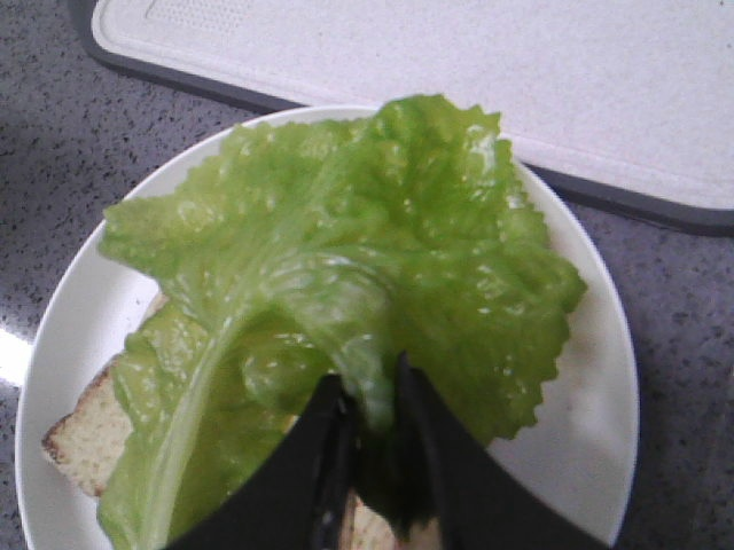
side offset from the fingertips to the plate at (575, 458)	right: 5.3 centimetres
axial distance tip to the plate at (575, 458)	2.5 centimetres
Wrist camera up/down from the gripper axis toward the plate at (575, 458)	down
